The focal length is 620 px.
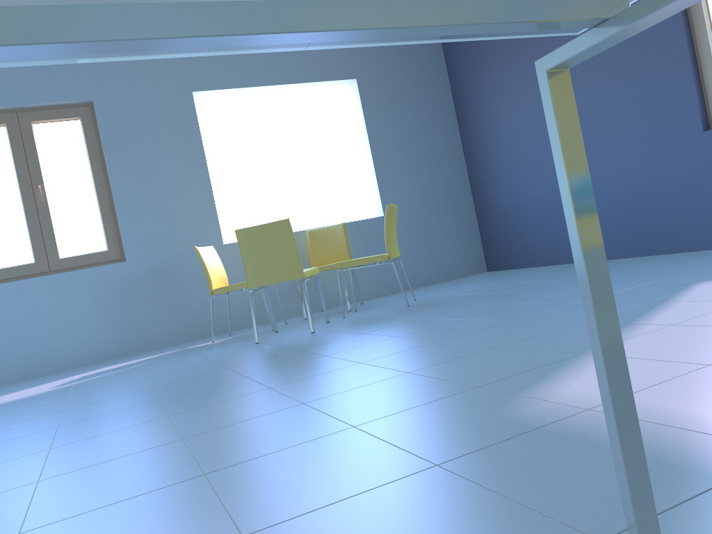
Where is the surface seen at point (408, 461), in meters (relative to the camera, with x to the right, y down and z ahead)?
(0.10, 0.36, 1.14)

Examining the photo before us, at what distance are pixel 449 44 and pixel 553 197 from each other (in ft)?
6.27

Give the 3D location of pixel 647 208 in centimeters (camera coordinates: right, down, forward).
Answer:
(197, -40, 416)

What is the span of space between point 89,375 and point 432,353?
8.53ft

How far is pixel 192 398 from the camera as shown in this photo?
227 cm

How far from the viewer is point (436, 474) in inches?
41.1

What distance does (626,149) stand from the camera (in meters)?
4.23

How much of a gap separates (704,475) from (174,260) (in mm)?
4475

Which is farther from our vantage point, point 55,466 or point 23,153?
point 23,153

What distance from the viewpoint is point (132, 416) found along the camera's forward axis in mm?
2148

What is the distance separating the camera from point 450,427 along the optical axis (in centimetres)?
129

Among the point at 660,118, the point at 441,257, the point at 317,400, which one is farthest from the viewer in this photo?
the point at 441,257

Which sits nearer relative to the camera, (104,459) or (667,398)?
(667,398)

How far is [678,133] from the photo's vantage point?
3.84 meters

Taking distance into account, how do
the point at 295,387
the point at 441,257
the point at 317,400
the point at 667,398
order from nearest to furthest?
1. the point at 667,398
2. the point at 317,400
3. the point at 295,387
4. the point at 441,257

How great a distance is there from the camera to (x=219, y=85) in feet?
16.7

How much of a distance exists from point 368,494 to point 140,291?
13.5ft

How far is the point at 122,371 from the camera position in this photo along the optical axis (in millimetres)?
3690

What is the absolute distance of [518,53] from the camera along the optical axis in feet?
16.5

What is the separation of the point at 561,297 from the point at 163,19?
2825 mm

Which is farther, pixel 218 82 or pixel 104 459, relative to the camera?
pixel 218 82

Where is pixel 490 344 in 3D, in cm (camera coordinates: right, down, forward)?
(47, 27, 214)

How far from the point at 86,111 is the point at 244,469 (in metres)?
4.24
